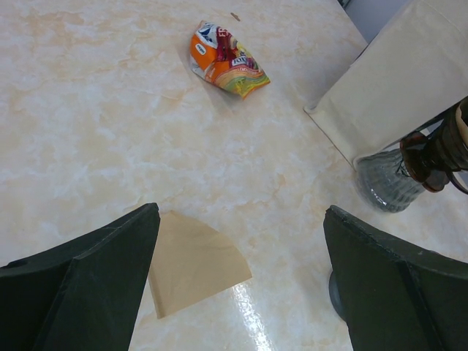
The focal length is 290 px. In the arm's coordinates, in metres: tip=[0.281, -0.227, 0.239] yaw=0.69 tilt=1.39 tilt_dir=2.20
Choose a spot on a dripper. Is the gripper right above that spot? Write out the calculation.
Dripper: at (426, 151)
Where the gripper would land: (176, 277)
Gap right in the picture ≈ 0.309 m
Gap up in the picture ≈ 0.168 m
Picture right, in the arm's axes = (cos(yaw), sin(yaw)) = (cos(0.69), sin(0.69)) = (0.771, 0.637)
Picture up, in the arm's axes = (-sin(yaw), cos(yaw)) = (-0.637, 0.771)
Move = gap right × picture right + gap up × picture up = 0.309 × (0.771, 0.637) + 0.168 × (-0.637, 0.771) = (0.131, 0.326) m
New position = tip + move = (0.281, -0.227) + (0.131, 0.326) = (0.412, 0.099) m
Length of the move = √(0.131² + 0.326²) = 0.351 m
Lined up (within 0.02 m)? 0.351 ≥ 0.02, so no
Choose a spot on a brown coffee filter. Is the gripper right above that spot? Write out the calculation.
Brown coffee filter: at (194, 259)
Where the gripper would land: (176, 277)
Gap right in the picture ≈ 0.019 m
Gap up in the picture ≈ 0.021 m
Picture right, in the arm's axes = (cos(yaw), sin(yaw)) = (cos(0.69), sin(0.69)) = (0.771, 0.637)
Picture up, in the arm's axes = (-sin(yaw), cos(yaw)) = (-0.637, 0.771)
Move = gap right × picture right + gap up × picture up = 0.019 × (0.771, 0.637) + 0.021 × (-0.637, 0.771) = (0.001, 0.028) m
New position = tip + move = (0.281, -0.227) + (0.001, 0.028) = (0.282, -0.199) m
Length of the move = √(0.001² + 0.028²) = 0.028 m
Lined up (within 0.02 m)? 0.028 ≥ 0.02, so no
